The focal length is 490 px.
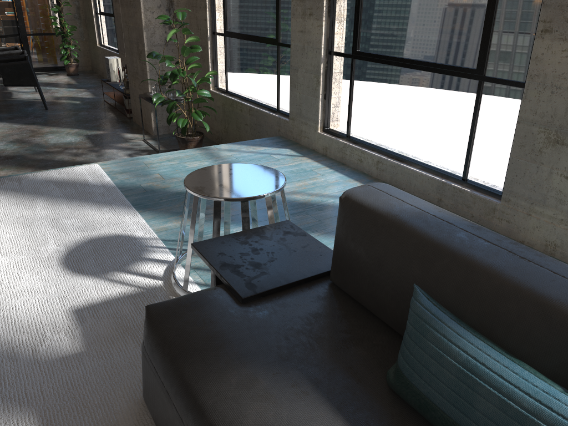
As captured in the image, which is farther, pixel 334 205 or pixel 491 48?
pixel 334 205

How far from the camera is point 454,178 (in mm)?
3066

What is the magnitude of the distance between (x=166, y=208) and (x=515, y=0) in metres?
2.26

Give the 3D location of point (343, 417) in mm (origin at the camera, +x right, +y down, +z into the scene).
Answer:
(129, 444, 1065)

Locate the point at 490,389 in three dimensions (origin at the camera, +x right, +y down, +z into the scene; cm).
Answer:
(39, 33, 92)

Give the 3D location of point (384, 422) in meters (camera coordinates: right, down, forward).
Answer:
(0.22, 0.45, 1.06)

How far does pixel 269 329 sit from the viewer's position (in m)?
1.35

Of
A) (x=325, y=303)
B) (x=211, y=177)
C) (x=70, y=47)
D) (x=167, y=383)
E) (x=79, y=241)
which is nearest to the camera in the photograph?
(x=167, y=383)

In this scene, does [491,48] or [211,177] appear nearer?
[211,177]

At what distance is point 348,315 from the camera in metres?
1.44

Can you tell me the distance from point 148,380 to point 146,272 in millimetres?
928

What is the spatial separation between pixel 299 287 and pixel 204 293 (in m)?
0.30

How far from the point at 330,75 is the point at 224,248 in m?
2.59

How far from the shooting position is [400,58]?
10.7 ft

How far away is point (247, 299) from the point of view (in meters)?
1.49

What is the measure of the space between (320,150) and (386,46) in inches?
42.6

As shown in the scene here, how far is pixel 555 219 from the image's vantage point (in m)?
2.51

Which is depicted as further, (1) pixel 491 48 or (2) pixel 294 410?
(1) pixel 491 48

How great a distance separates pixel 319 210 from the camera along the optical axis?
306 cm

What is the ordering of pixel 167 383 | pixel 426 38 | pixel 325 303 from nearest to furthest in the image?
pixel 167 383
pixel 325 303
pixel 426 38

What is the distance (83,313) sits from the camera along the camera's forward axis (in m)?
2.04

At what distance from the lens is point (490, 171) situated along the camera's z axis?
2864 millimetres

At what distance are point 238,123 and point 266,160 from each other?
159cm
